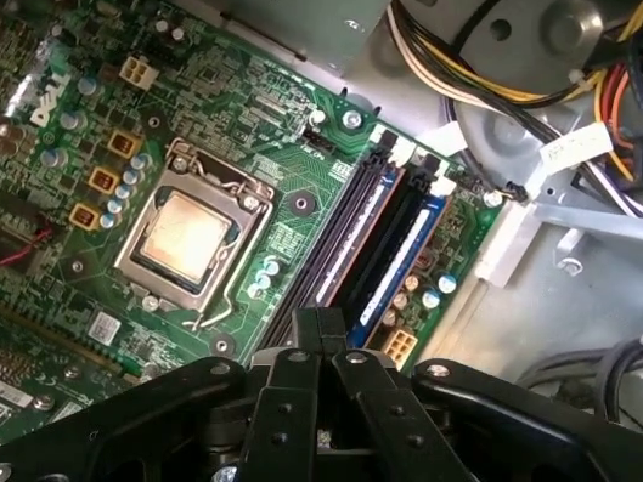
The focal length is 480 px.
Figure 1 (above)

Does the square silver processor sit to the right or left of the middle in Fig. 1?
Left
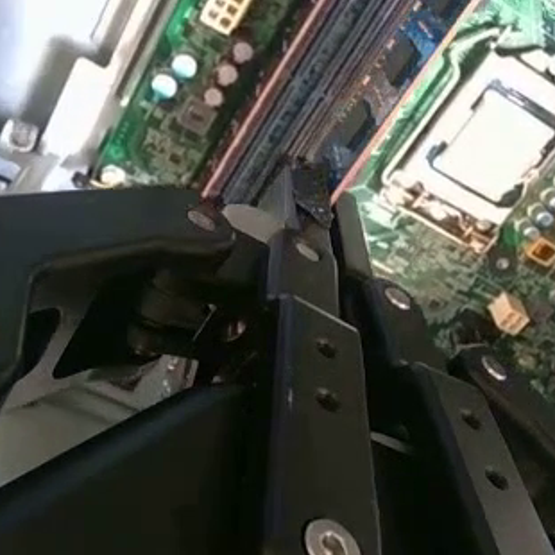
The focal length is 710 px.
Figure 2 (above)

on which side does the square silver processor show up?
Right
